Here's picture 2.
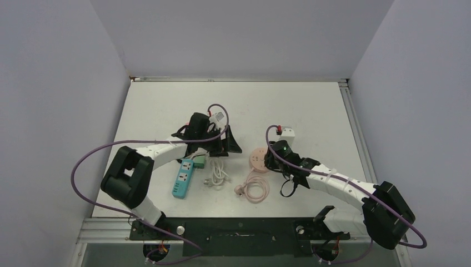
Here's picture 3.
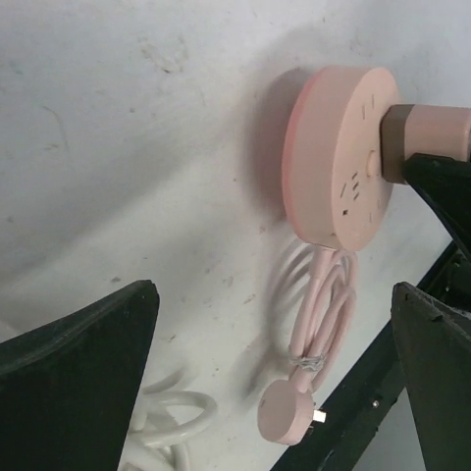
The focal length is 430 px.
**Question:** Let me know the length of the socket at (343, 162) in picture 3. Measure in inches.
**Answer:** 3.5 inches

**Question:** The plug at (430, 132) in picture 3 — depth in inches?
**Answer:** 8.7 inches

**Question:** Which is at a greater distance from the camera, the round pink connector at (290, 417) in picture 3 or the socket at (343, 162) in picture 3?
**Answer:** The round pink connector

